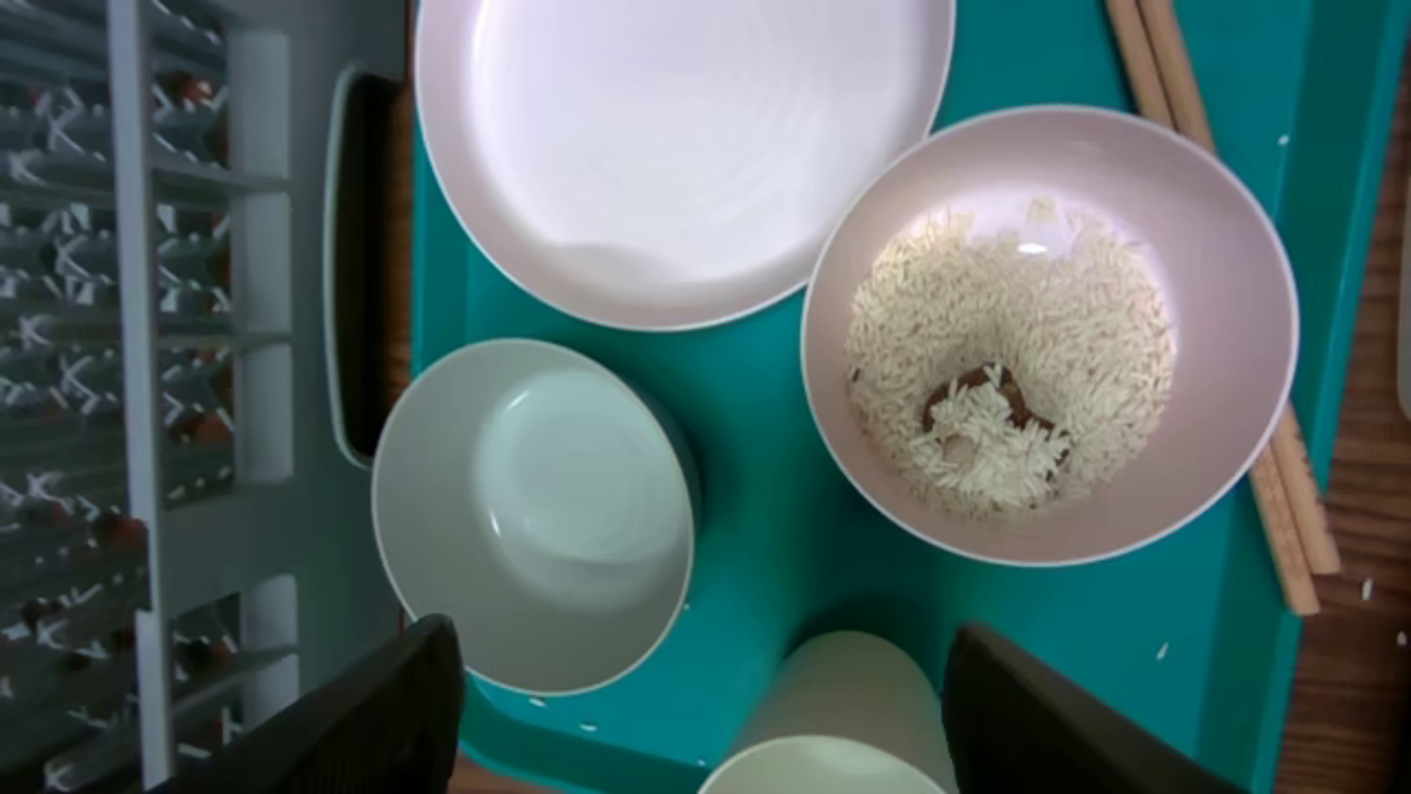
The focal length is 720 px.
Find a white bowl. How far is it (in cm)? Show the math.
Location: (1090, 155)
Edges: (1050, 106), (1050, 563)
Span in pixels = 563 - 106 = 457 px
Real span ~ 11.9 cm
Distance = focal length * real span / span in pixels = 720 * 11.9 / 457 = 18.7 cm
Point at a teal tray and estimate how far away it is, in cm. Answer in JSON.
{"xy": [805, 563], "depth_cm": 25.9}
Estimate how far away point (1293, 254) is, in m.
0.205
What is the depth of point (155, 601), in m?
0.218
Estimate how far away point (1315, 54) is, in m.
0.200
